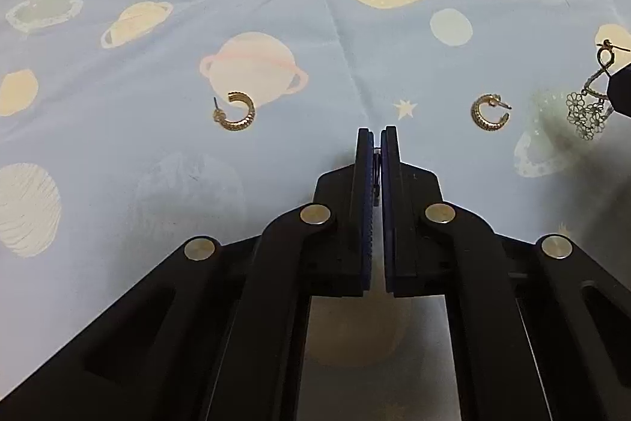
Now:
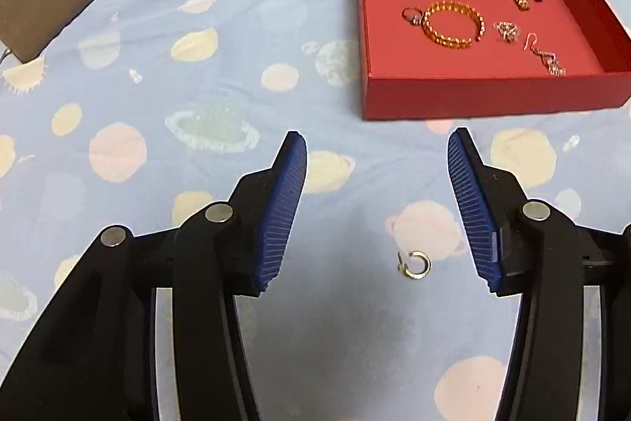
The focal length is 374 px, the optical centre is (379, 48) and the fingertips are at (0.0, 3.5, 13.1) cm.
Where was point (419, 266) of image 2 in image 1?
[241, 112]
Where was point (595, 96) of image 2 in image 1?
out of view
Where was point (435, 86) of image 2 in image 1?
out of view
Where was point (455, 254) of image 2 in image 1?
[289, 93]
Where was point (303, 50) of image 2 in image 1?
out of view
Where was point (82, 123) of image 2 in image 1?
out of view
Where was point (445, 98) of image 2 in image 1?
out of view
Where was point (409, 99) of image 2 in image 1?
out of view
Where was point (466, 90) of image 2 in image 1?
out of view
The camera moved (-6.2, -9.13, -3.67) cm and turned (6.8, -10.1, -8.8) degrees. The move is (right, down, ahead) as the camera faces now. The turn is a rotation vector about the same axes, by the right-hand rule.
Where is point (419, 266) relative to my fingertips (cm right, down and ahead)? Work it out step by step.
Same point in image 1: (241, 112)
Lens distortion: too large to triangulate
Depth by eye ≈ 19.5 cm
Right of the camera ≈ 2.4 cm
Down from the camera ≈ 13.0 cm
Offset = (right, down, depth) − fingertips = (2.4, 13.0, 19.5) − (0.0, 3.5, 13.1) = (2.4, 9.5, 6.4) cm
Between the fingers? no
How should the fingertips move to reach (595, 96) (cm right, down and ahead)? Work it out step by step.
Same point in image 1: out of view, so can't triangulate
Depth by eye ≈ 26.9 cm
Right of the camera ≈ 17.9 cm
Down from the camera ≈ 3.9 cm
Offset = (right, down, depth) − fingertips = (17.9, 3.9, 26.9) − (0.0, 3.5, 13.1) = (17.9, 0.4, 13.8) cm
Between the fingers? no
